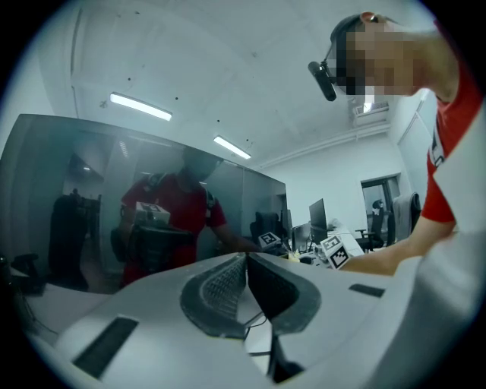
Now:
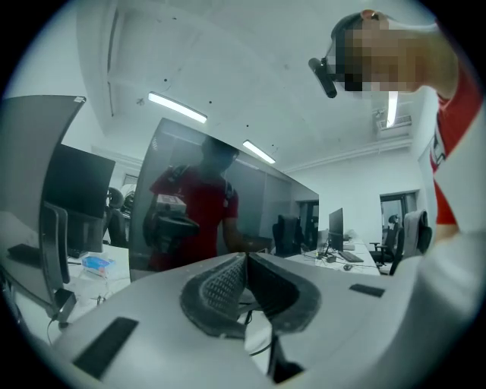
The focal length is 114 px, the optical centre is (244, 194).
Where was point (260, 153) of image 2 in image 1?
[233, 148]
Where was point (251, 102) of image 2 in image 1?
[219, 95]
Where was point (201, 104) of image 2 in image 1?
[166, 101]
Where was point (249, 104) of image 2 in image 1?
[217, 97]
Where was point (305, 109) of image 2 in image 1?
[277, 100]
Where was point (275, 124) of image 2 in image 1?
[246, 118]
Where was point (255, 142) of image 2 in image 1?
[227, 137]
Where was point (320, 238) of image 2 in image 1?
[301, 232]
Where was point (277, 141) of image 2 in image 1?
[250, 135]
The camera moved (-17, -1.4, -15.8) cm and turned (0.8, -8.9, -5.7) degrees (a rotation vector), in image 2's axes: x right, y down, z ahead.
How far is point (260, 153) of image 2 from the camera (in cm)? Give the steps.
Match in image 1: (233, 148)
Lens distortion: small
With the camera's turn undone = (233, 148) rotated by (-0.8, 8.9, 5.7) degrees = (255, 150)
Shift in x = 255 - 260 = -5 px, too small to triangulate
Depth ≈ 292.9 cm
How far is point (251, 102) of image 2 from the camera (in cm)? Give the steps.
Match in image 1: (219, 95)
Lens distortion: too large to triangulate
Depth ≈ 213.1 cm
